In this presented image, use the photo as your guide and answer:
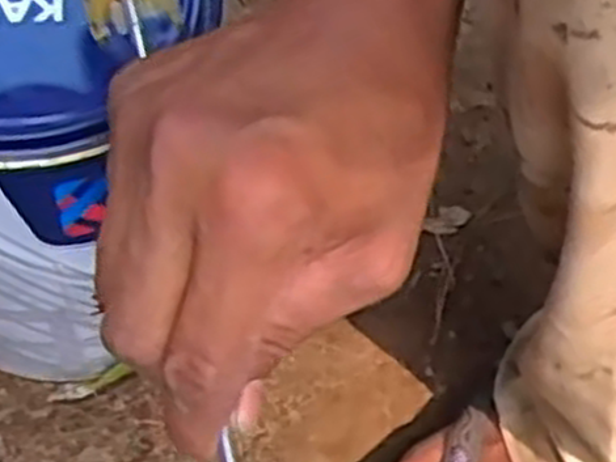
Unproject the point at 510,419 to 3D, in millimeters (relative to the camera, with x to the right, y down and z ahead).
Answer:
(96, 90, 486)

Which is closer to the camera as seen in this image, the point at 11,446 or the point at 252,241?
the point at 252,241

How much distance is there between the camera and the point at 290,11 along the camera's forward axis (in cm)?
29.8

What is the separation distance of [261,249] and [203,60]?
62 mm

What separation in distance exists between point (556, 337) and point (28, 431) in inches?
11.77

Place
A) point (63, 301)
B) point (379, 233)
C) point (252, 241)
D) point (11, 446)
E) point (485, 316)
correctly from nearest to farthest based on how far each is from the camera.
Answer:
1. point (252, 241)
2. point (379, 233)
3. point (63, 301)
4. point (11, 446)
5. point (485, 316)

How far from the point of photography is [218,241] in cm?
25.2

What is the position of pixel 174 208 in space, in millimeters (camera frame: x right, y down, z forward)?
(-33, -6, 258)

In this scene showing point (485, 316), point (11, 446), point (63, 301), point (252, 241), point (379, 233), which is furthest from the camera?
point (485, 316)

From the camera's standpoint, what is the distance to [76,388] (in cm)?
52.6

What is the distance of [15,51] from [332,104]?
18.5cm

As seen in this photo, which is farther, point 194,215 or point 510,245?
point 510,245

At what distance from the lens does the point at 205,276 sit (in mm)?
256

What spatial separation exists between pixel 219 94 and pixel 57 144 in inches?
5.15

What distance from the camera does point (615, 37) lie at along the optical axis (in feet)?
0.73

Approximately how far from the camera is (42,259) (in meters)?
0.43

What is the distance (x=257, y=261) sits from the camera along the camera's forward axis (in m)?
0.25

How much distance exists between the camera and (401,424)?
53.8cm

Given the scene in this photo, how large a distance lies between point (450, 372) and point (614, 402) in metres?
0.20

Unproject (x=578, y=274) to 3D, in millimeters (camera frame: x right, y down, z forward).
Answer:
(78, 12, 295)

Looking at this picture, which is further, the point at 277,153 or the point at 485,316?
the point at 485,316

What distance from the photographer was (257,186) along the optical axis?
0.817 feet

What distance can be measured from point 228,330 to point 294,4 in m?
0.10
